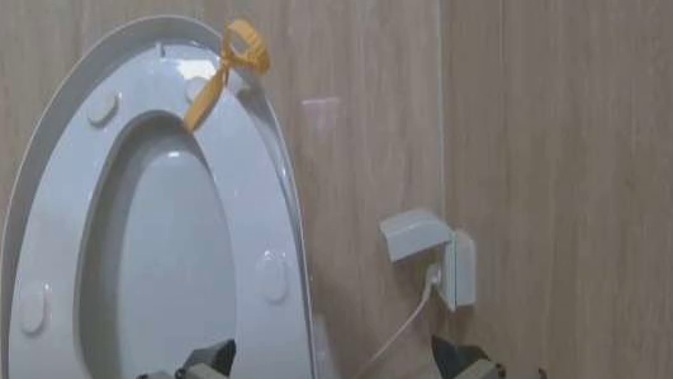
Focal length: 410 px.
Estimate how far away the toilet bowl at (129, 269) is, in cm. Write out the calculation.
True size ≈ 37.2 cm
Endpoints: (1, 277), (304, 260)
Apparent size = sqrt((304 - 1)^2 + (277 - 260)^2) = 303 px
Distance from the camera = focal length * true size / apparent size = 410 * 37.2 / 303 = 50.3 cm
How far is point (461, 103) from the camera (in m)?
0.707
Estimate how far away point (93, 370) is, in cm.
51.4
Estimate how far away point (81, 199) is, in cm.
51.0
